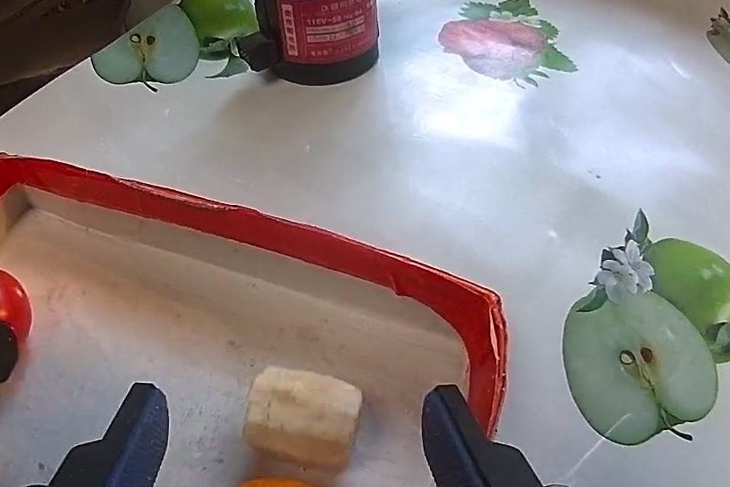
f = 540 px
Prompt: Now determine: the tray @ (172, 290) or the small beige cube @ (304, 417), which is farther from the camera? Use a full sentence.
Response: Checking the tray @ (172, 290) against the small beige cube @ (304, 417), the farther from the camera turns out to be the tray.

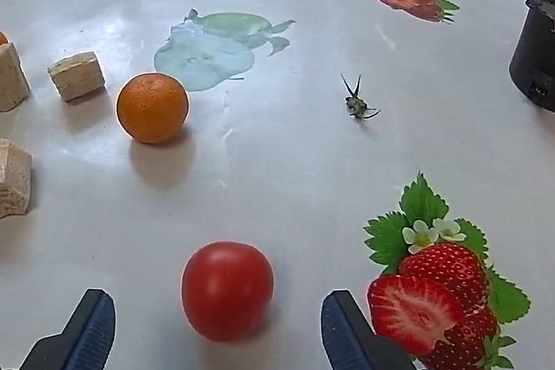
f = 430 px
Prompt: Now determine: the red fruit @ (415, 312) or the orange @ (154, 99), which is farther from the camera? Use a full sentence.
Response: Checking the red fruit @ (415, 312) against the orange @ (154, 99), the farther from the camera turns out to be the orange.

